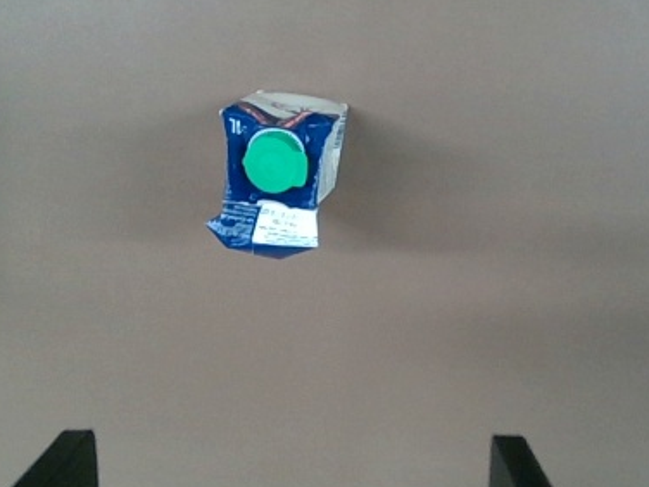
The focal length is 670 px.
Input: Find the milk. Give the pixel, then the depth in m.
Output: 275,180, 0.359 m
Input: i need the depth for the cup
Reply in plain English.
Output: I'd need a view that shows the cup, and this one doesn't.
